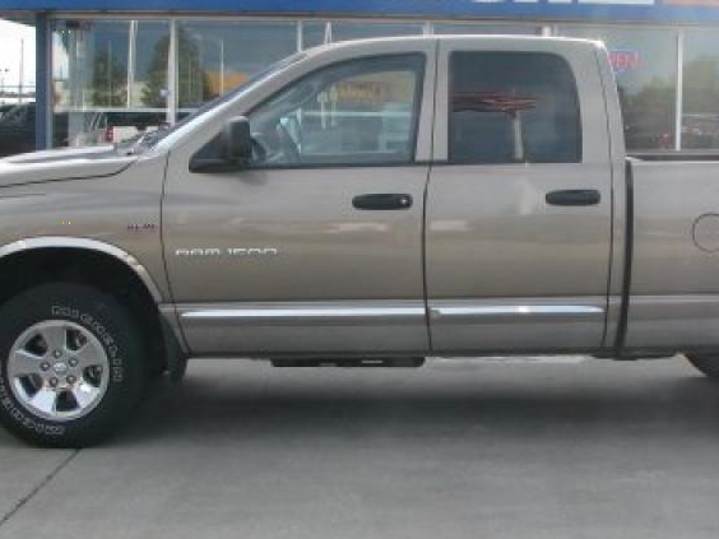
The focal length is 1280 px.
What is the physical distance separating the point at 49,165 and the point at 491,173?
2.19 meters

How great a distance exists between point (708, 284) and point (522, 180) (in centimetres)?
107

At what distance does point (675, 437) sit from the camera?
6.76 meters

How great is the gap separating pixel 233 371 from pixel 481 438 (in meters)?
2.43

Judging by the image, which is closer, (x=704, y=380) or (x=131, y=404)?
(x=131, y=404)

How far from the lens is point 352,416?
730 centimetres

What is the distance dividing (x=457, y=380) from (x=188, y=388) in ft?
5.61

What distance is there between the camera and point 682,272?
6.29 metres

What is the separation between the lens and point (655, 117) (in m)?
15.9

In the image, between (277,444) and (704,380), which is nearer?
(277,444)

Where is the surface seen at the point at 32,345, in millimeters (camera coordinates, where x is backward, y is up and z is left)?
(-6529, -381, 1625)

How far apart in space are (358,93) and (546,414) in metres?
2.19

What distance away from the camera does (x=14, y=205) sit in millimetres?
6354

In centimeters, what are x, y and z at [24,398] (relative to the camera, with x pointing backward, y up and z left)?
(-651, -64, 166)

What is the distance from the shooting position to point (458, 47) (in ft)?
21.2

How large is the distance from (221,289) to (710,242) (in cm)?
243

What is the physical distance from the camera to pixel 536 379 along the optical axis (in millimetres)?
8323

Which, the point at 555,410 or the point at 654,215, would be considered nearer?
the point at 654,215

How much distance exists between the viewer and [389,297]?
6.32m

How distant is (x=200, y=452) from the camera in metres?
6.53

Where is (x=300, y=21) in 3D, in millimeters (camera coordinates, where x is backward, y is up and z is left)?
(-15576, 3004, 712)
